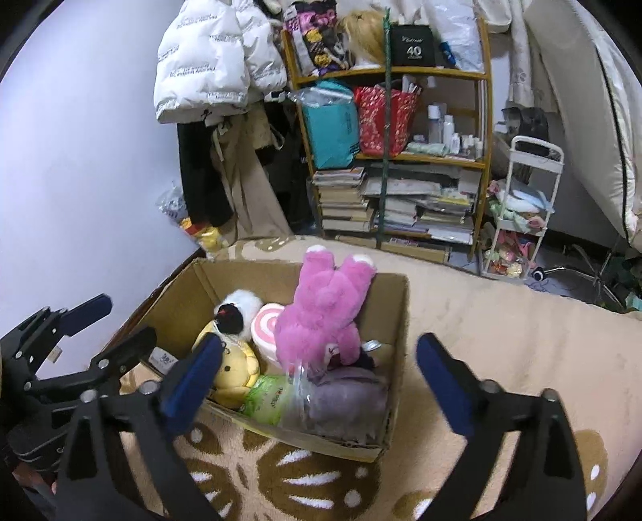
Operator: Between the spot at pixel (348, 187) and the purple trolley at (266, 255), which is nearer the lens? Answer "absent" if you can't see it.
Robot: absent
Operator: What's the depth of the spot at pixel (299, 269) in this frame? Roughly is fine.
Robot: Approx. 237 millimetres.
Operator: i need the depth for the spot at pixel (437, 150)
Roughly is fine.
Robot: Approx. 728 millimetres.
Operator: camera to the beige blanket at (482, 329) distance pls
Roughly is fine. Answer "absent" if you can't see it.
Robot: Approx. 260 millimetres.
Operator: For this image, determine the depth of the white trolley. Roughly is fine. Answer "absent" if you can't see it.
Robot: Approx. 579 millimetres.
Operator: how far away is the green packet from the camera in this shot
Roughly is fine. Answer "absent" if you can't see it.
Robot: Approx. 191 millimetres.
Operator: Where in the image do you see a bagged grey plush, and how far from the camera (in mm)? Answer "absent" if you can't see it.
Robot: (345, 405), 178 millimetres
